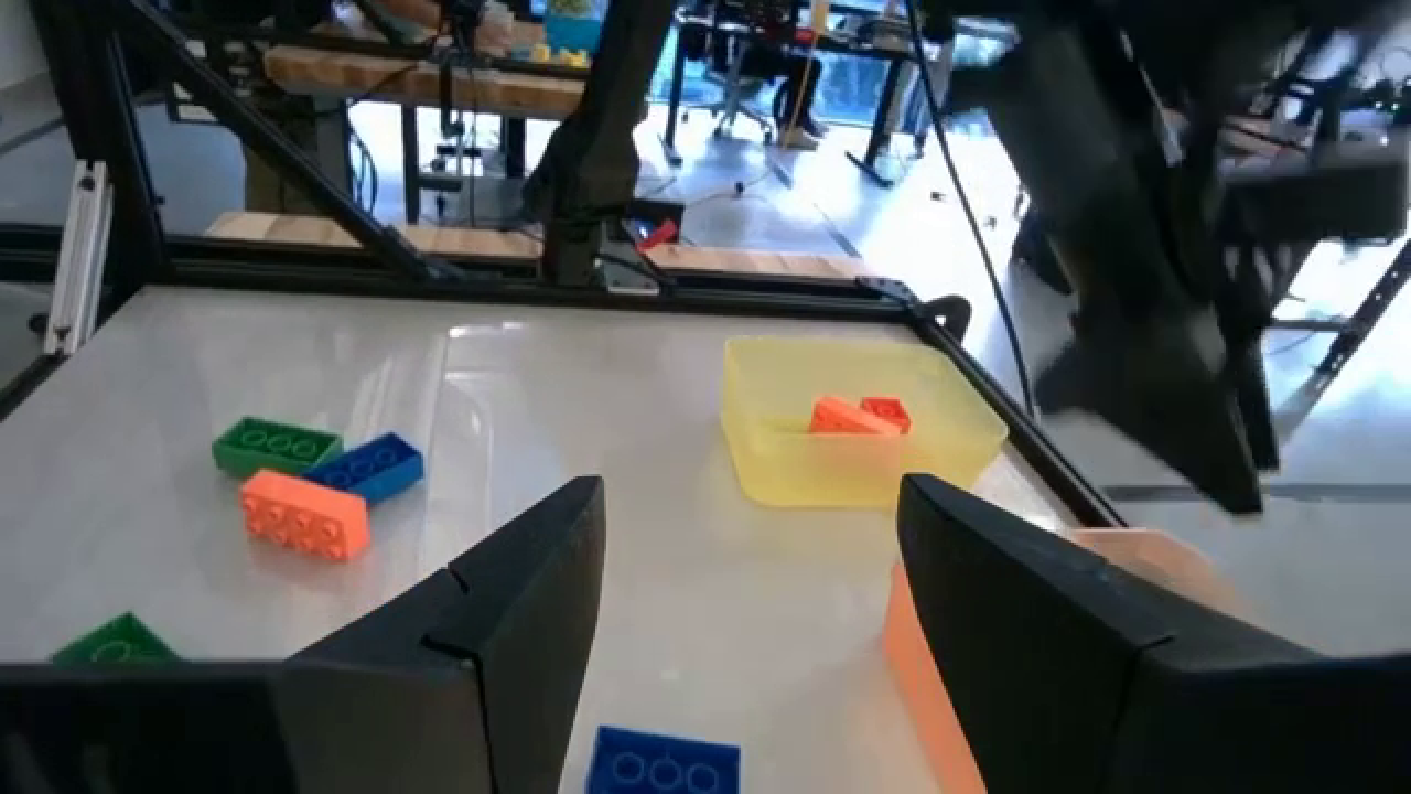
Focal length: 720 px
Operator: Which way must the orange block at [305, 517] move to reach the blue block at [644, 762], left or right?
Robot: right
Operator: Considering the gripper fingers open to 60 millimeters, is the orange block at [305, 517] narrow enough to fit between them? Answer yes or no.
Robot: Yes
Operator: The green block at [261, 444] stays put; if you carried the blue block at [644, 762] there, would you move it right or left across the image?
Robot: left
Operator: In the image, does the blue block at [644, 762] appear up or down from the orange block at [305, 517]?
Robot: down
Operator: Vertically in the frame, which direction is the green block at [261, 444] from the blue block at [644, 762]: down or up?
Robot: up
